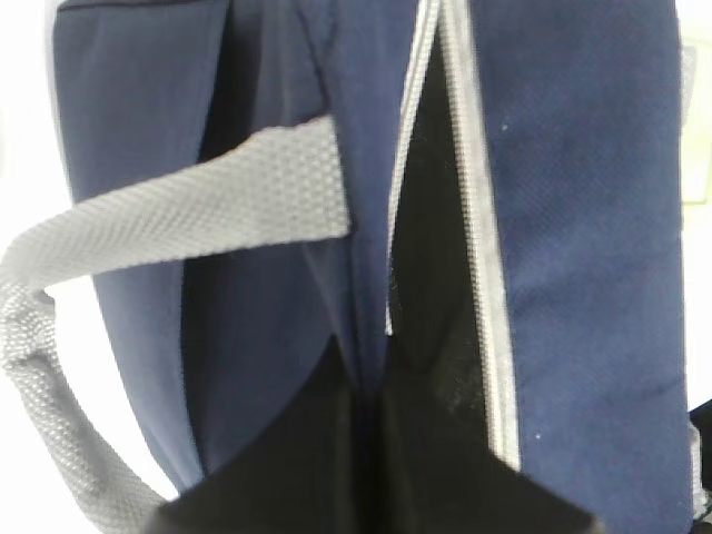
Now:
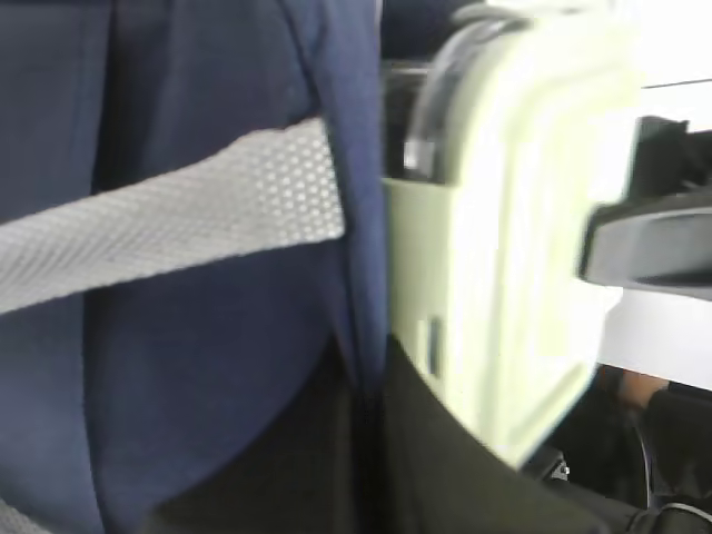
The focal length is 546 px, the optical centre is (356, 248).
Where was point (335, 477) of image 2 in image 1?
on the gripper
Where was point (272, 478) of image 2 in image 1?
on the gripper
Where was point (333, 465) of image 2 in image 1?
on the gripper
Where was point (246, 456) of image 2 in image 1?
on the gripper
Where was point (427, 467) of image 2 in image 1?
on the gripper
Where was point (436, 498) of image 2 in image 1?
on the gripper
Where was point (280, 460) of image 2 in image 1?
on the gripper
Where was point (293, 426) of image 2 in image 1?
on the gripper
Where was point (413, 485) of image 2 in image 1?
on the gripper
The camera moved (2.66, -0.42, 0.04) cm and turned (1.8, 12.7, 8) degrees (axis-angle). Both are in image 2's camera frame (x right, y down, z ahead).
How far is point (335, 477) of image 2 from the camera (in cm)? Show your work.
In image 1: it moves with the camera, so can't triangulate
Depth ≈ 6.6 cm
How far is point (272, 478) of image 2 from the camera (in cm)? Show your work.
In image 1: it moves with the camera, so can't triangulate
Depth ≈ 6.5 cm
